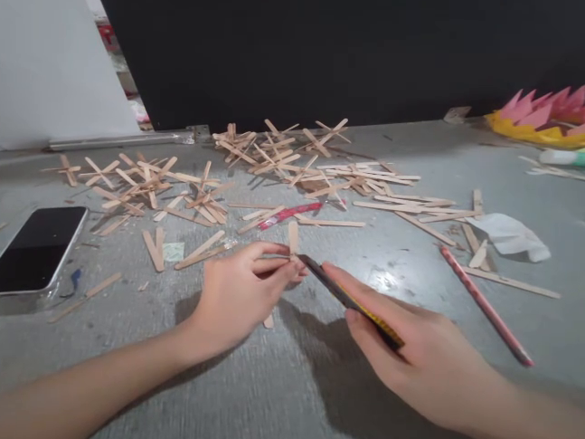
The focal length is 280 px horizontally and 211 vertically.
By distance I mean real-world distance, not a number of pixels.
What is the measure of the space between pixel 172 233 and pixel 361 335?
278 millimetres

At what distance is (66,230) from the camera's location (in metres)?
0.33

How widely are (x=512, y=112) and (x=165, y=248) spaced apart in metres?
0.73

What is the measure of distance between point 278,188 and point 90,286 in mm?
329

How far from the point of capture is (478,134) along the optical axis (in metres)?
0.66

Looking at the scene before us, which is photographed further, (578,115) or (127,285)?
(578,115)

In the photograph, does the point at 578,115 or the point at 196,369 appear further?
the point at 578,115

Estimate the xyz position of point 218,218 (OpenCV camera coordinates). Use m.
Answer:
(-0.115, -0.003, 0.418)

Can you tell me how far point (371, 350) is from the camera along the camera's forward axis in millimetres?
249

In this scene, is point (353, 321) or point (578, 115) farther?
point (578, 115)

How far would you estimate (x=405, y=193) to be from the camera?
49.3cm

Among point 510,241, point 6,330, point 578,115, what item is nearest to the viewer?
point 6,330

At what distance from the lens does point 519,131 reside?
632 mm

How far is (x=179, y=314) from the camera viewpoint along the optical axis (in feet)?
1.02

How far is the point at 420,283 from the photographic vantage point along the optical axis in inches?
14.79

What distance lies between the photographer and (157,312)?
1.003 feet

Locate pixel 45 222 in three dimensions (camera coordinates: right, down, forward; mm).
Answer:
(-335, 7, 329)

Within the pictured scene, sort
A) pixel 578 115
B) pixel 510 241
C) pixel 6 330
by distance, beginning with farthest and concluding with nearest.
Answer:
pixel 578 115
pixel 510 241
pixel 6 330

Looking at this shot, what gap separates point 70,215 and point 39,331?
18.5 cm

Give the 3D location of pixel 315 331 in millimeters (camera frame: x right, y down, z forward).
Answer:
(19, 153, 316)

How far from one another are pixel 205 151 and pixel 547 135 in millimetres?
648

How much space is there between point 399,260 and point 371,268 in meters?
0.04

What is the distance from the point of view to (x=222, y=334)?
0.25 metres
